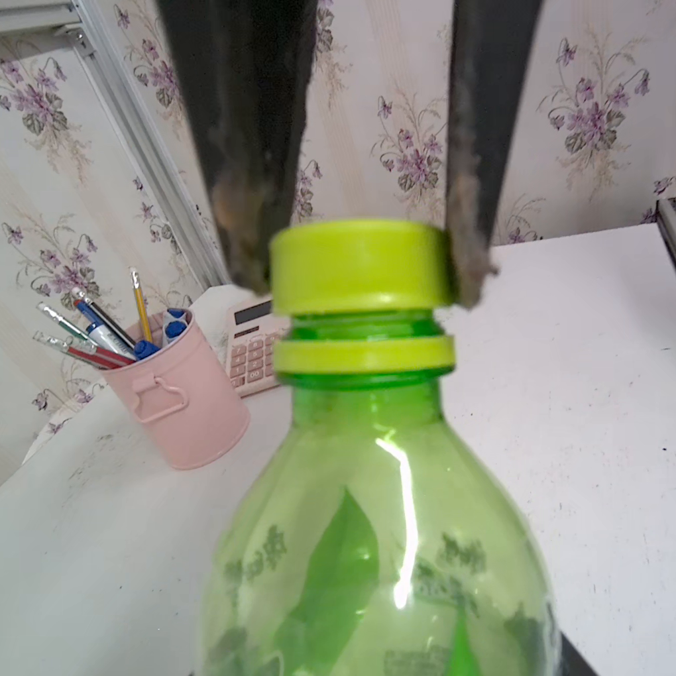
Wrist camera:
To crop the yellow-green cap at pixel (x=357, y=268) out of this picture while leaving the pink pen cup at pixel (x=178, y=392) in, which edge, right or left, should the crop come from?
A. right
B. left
A
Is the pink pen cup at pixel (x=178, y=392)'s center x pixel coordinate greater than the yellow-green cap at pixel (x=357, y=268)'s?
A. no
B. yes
A
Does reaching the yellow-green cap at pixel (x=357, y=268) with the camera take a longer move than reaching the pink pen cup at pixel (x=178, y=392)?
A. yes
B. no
B
